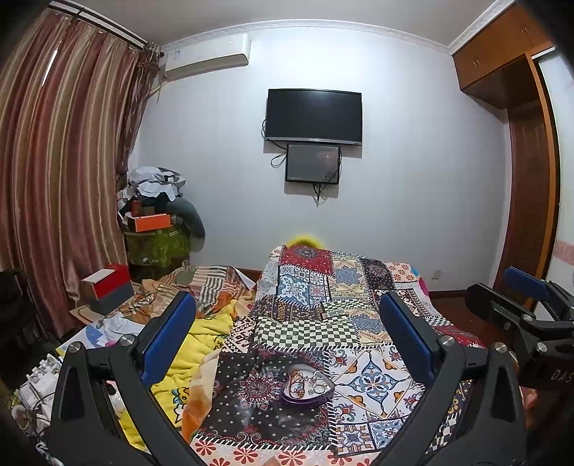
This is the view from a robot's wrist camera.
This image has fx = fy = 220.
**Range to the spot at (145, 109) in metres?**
1.65 m from the camera.

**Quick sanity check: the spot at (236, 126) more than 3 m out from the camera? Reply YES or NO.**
NO

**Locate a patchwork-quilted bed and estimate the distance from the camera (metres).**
(308, 330), 0.53 m

